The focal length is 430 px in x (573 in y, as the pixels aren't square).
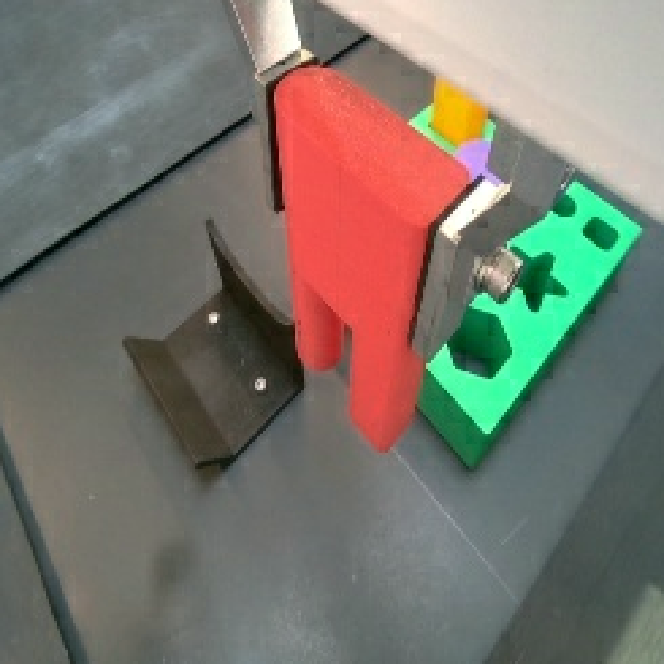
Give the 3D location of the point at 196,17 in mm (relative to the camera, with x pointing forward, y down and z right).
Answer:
(528, -295, -169)

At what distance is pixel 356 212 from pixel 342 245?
0.014 meters

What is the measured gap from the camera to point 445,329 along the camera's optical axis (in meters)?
0.128

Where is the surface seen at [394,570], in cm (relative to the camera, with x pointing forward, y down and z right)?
(31.1, 13.2, 4.6)

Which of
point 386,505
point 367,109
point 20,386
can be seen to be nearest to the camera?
point 367,109

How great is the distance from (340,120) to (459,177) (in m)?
0.037

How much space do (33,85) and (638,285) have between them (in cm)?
64.8

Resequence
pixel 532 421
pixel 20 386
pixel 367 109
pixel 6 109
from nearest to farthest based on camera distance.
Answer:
pixel 367 109 < pixel 532 421 < pixel 20 386 < pixel 6 109

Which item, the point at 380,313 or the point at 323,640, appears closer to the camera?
the point at 380,313

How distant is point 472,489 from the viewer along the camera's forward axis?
0.336 m

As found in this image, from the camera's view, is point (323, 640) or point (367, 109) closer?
point (367, 109)

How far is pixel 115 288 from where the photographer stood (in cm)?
43.9

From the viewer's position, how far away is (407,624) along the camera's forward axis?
0.294 metres

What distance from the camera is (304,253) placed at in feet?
0.517

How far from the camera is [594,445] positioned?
1.141 feet

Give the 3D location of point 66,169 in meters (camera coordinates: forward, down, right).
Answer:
(0.466, -0.136, -0.295)

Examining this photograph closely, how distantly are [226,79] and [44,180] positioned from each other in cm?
23.0

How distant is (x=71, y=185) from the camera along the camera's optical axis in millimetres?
468

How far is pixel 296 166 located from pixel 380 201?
0.116 feet

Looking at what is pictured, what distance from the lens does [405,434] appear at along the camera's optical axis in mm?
358

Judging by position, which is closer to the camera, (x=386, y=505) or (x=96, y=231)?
(x=386, y=505)

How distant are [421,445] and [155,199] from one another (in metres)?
0.370

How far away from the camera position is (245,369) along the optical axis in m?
0.383
